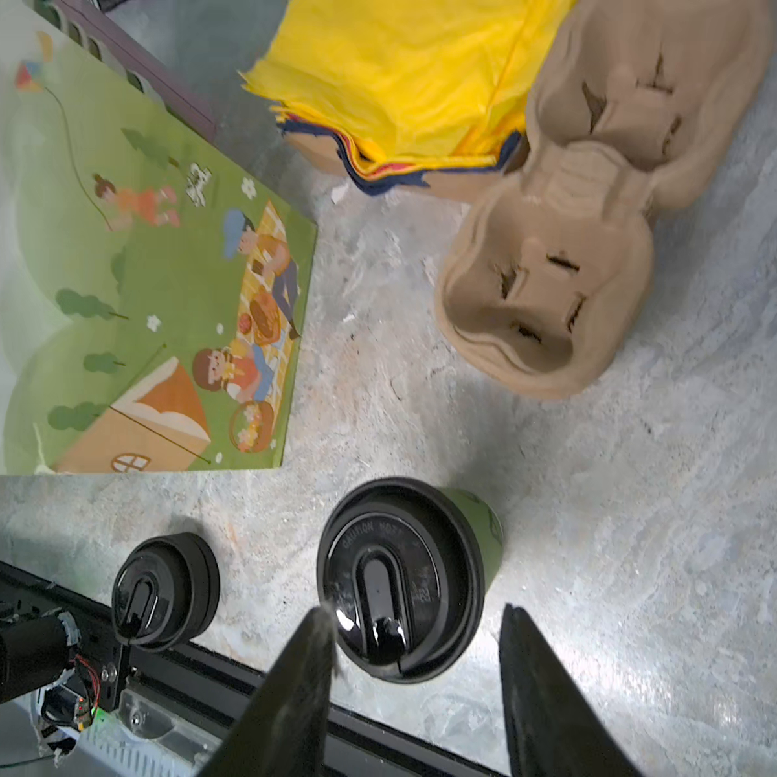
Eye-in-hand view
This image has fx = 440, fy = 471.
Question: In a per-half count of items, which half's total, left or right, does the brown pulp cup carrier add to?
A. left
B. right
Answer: B

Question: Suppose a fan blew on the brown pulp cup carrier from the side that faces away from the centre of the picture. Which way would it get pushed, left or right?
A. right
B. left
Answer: B

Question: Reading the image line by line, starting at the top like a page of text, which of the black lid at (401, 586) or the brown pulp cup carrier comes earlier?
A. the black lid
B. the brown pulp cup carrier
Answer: B

